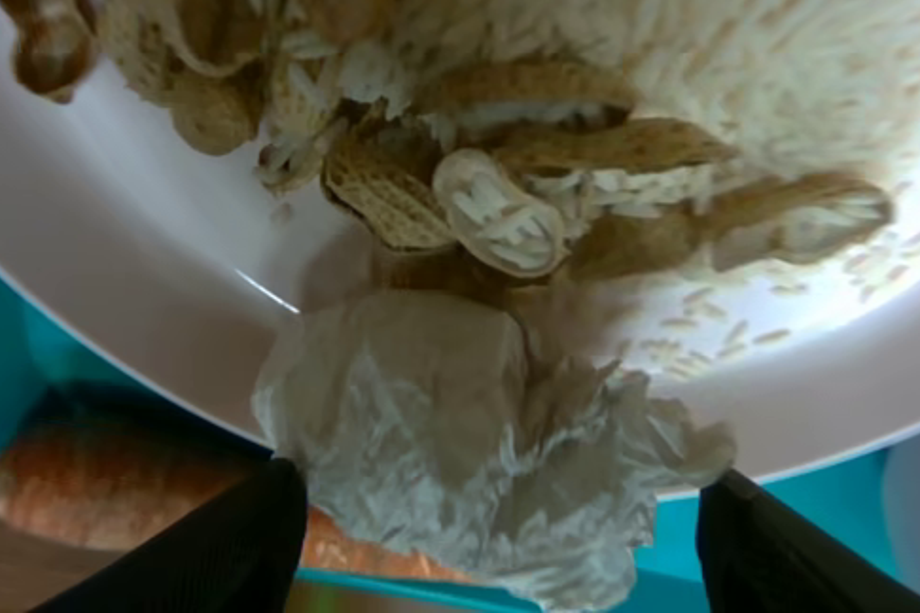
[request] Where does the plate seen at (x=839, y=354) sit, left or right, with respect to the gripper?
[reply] right
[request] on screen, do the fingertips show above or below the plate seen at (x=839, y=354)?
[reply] below
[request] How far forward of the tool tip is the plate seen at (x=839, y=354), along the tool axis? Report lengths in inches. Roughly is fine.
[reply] 1
